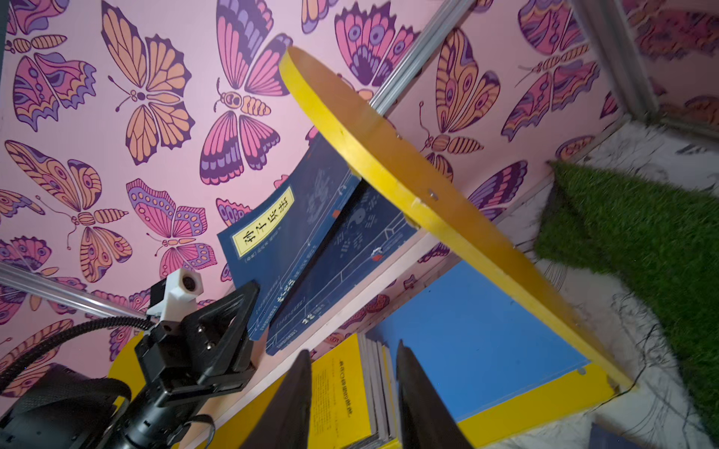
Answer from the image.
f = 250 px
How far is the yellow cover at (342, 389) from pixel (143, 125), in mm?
596 mm

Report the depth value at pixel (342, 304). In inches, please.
8.0 in

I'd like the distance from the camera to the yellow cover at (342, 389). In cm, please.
43.7 cm

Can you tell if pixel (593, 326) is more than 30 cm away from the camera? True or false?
true

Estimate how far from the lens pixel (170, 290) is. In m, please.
0.285 m

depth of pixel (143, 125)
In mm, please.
493 mm

